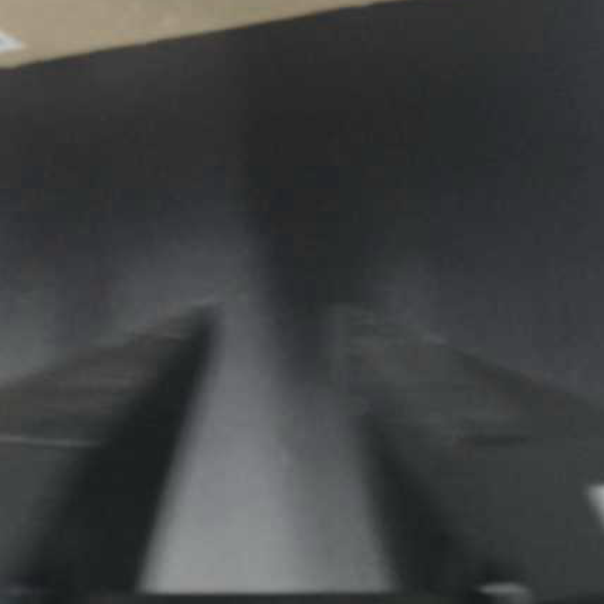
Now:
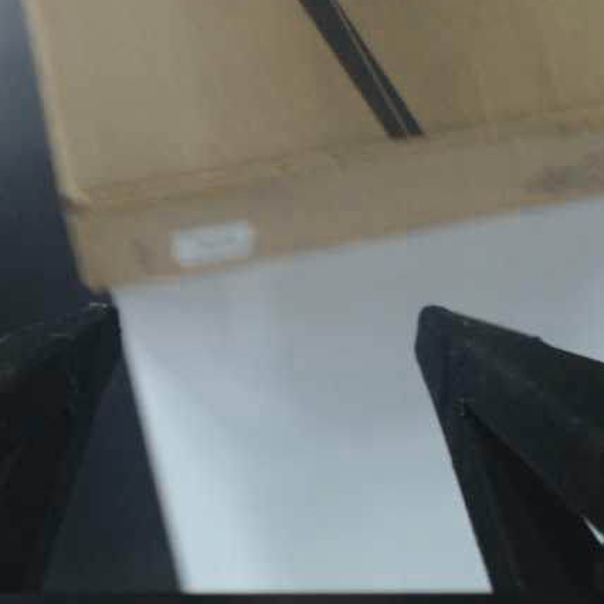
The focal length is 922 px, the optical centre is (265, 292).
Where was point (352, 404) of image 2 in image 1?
out of view
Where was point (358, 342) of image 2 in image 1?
out of view
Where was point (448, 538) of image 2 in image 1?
out of view
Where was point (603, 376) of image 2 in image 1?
on the gripper
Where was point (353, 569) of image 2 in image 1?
out of view
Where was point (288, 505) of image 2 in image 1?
out of view
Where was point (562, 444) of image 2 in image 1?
on the gripper
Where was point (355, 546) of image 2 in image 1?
out of view
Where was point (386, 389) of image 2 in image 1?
out of view
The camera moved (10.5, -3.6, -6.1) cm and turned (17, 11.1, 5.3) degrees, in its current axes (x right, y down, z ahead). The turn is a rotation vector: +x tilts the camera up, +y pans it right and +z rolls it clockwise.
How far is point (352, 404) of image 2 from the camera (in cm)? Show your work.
Same point in image 1: out of view, so can't triangulate
Estimated depth ~ 34.3 cm
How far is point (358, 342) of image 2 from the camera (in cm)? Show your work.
Same point in image 1: out of view, so can't triangulate
Estimated depth ~ 34.8 cm
